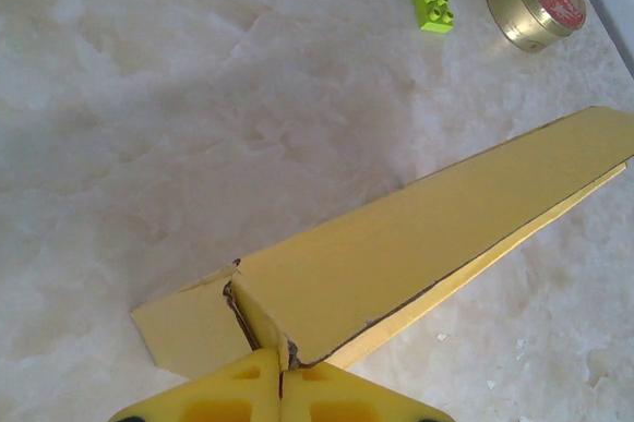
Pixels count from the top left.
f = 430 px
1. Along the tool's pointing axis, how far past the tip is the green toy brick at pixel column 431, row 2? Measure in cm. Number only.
33.7
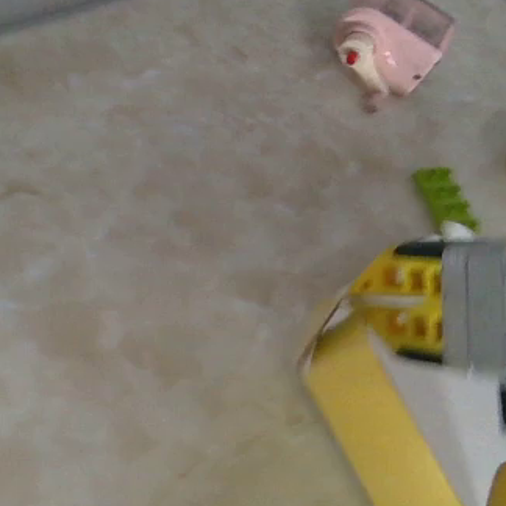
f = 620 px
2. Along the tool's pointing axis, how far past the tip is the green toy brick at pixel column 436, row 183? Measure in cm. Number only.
39.7
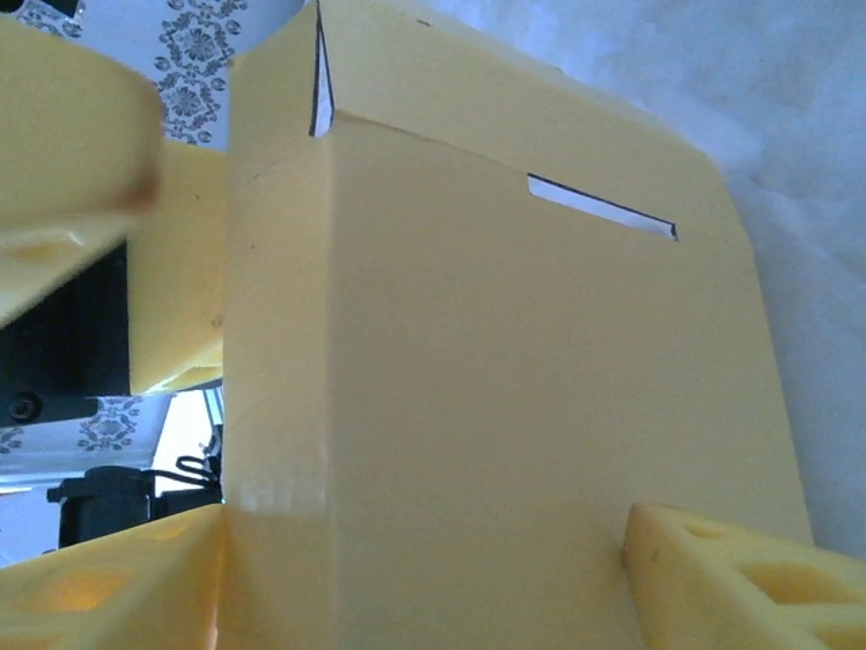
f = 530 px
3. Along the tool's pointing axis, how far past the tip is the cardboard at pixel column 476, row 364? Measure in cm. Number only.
0.9
